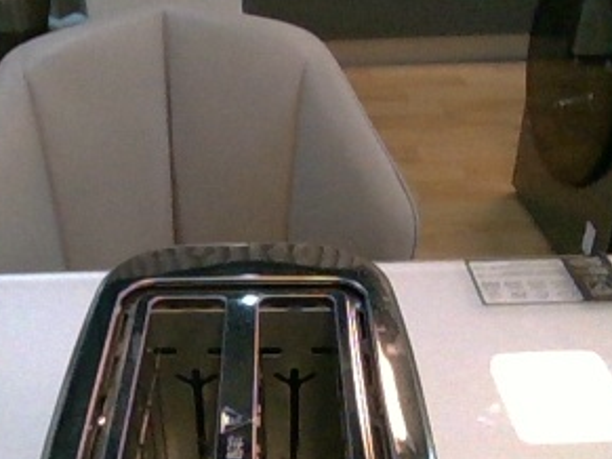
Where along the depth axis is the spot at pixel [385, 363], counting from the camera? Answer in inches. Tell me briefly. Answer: The spot at pixel [385, 363] sits 14.6 in from the camera.
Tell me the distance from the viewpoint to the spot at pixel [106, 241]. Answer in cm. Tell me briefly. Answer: The spot at pixel [106, 241] has a depth from the camera of 90.4 cm.
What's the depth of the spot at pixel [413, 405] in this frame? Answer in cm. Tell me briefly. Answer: In this image, the depth of the spot at pixel [413, 405] is roughly 35.1 cm.
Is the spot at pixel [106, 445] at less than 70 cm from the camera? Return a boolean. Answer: true
